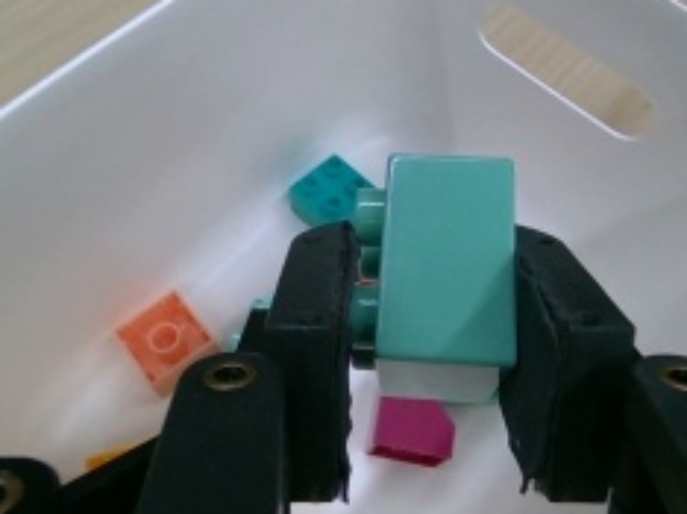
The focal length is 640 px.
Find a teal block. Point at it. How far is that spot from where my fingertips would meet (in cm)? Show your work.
Where the fingertips would meet: at (427, 283), depth ~ 11.2 cm
Teal block: at (324, 192), depth ~ 30.5 cm
Ahead = object depth - fingertip depth = 30.5 - 11.2 = 19.3 cm
Right of the fingertips ~ -3.1 cm
Down from the fingertips ~ -3.2 cm
Straight-line distance = sqrt(ahead**2 + right**2 + down**2) = sqrt(19.3**2 + (-3.1)**2 + (-3.2)**2) = 19.8 cm
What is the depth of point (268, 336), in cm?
7.5
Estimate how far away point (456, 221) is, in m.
0.10
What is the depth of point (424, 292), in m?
0.10
